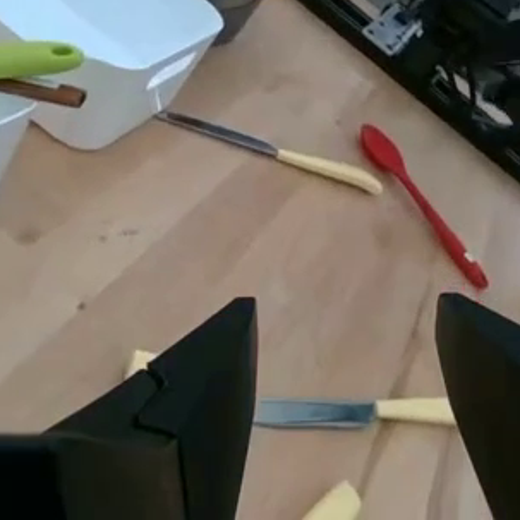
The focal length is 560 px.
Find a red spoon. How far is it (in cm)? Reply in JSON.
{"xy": [380, 148], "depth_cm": 56.1}
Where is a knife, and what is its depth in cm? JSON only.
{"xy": [323, 167], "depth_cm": 49.1}
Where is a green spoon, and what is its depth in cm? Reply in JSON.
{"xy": [14, 59], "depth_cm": 25.0}
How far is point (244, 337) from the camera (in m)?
0.09
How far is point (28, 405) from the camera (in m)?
0.25
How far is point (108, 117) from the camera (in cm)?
35.1
